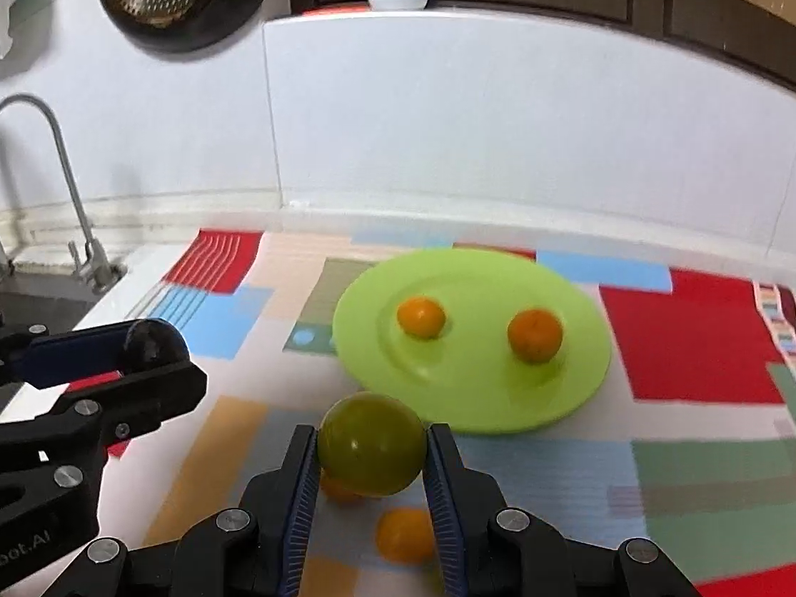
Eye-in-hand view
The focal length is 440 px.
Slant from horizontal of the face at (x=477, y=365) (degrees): 1
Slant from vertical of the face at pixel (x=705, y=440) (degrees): 90
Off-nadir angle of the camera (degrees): 54
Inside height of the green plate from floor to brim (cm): 1.5
